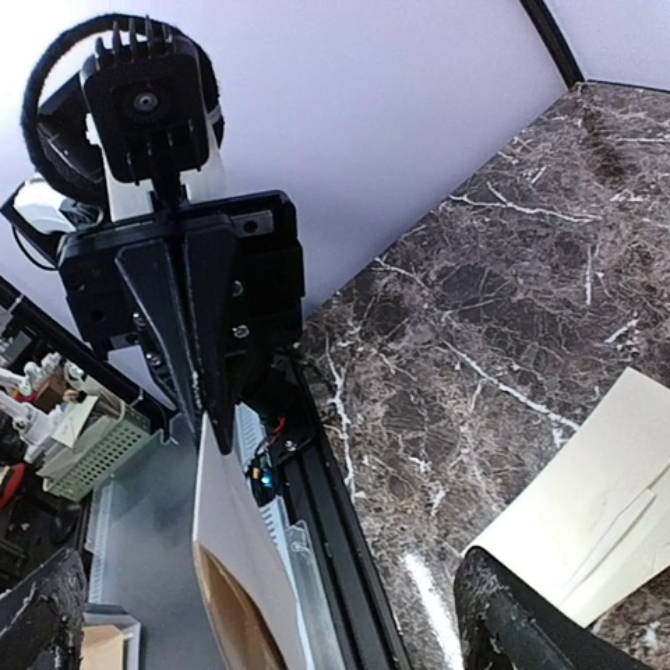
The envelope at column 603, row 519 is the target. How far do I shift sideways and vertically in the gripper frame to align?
24.8 centimetres to the right; 15.6 centimetres down
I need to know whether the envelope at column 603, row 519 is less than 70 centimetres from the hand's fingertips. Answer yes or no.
yes
